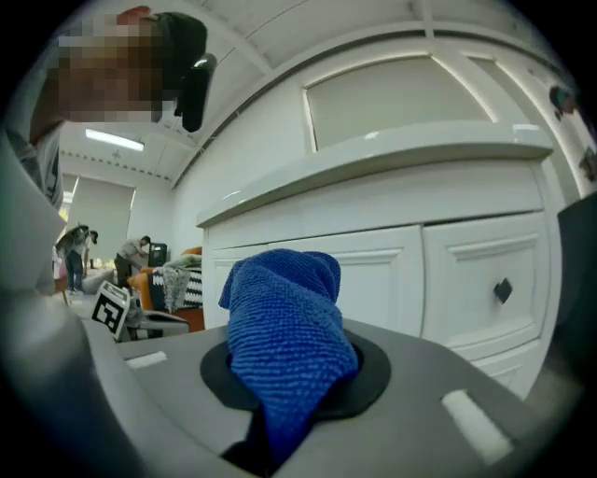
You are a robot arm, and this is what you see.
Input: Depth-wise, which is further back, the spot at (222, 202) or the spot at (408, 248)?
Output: The spot at (222, 202).
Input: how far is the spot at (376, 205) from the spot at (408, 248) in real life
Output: ~8.1 cm.
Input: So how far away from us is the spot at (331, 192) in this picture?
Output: ~24.3 cm.
